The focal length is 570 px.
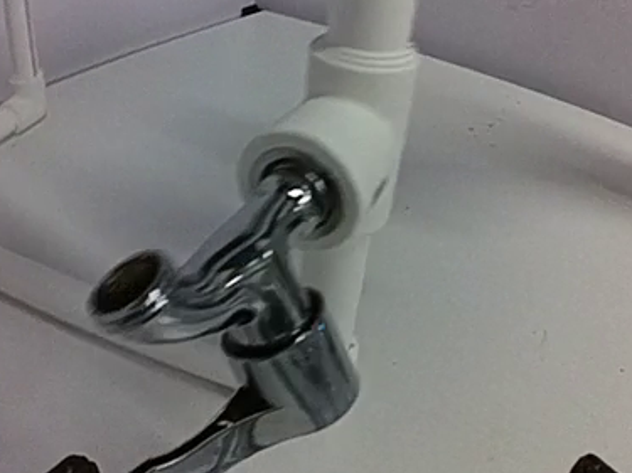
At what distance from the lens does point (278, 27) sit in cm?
74.7

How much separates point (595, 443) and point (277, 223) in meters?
0.228

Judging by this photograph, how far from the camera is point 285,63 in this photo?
639 mm

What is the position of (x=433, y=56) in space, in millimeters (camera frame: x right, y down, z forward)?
(154, -235, 715)

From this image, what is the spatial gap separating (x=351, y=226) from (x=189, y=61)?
54.1 centimetres

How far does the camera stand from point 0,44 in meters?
0.540

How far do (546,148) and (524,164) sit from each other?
0.047 meters

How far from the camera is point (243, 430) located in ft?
0.515

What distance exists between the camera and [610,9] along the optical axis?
1.790 feet

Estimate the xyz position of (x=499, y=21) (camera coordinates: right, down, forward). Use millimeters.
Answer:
(222, -259, 635)

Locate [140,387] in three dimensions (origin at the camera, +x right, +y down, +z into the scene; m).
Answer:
(-0.091, 0.080, 0.284)

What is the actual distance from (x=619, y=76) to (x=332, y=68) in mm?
561

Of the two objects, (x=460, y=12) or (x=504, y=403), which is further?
(x=460, y=12)

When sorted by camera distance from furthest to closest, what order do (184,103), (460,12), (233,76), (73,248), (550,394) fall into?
(460,12)
(233,76)
(184,103)
(73,248)
(550,394)

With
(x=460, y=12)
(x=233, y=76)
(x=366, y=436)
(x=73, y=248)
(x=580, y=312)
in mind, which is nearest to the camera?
(x=366, y=436)

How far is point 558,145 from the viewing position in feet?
1.694

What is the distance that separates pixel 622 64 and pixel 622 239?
0.920 ft

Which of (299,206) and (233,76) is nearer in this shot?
(299,206)

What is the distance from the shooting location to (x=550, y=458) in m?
0.257

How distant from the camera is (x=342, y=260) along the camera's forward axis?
0.209 metres

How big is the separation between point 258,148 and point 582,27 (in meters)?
0.572

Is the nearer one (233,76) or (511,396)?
(511,396)

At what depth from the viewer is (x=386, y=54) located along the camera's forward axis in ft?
0.511
